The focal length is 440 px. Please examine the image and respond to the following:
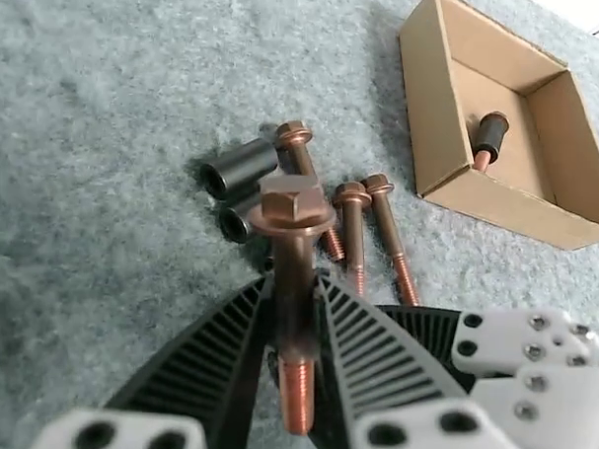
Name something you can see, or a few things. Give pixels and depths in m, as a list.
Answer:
- bolt (291, 211): 0.100 m

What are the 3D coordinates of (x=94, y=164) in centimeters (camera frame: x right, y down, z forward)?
(-8.3, -2.4, 18.0)

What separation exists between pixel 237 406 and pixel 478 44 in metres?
0.345

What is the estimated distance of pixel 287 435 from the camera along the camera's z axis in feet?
0.569

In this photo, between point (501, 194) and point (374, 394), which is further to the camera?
point (501, 194)

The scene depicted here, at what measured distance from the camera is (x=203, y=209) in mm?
196

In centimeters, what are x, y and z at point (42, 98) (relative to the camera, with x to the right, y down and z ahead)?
(-10.4, -5.1, 18.1)

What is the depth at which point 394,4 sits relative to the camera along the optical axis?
35.2 centimetres

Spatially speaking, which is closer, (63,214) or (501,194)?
(63,214)

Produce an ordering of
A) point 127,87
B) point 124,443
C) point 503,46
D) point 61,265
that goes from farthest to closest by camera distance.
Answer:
1. point 503,46
2. point 127,87
3. point 61,265
4. point 124,443

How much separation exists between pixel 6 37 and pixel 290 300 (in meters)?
0.169

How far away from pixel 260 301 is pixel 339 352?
31 millimetres

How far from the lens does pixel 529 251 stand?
303 mm

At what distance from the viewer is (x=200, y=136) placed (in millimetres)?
211

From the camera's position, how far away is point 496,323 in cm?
13.4

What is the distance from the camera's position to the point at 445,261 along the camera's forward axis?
258 millimetres

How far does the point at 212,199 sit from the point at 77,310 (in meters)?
0.071

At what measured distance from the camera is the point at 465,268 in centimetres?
26.4
